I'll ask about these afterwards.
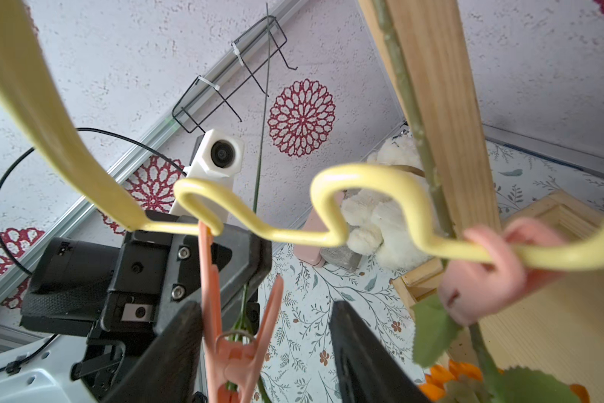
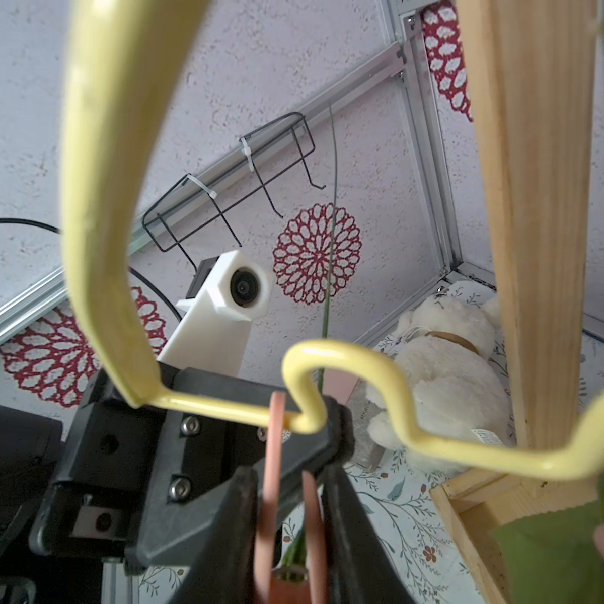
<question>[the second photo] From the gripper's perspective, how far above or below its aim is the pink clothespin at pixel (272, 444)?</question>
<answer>Up 0.017 m.</answer>
